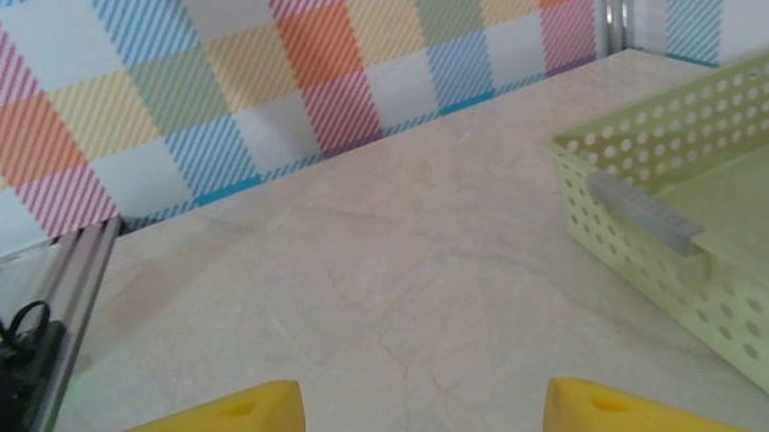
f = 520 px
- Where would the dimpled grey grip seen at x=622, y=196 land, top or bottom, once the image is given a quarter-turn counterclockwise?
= top
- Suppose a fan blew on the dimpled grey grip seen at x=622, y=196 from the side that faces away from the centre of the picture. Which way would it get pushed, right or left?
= left
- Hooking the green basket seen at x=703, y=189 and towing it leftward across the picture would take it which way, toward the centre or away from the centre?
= toward the centre
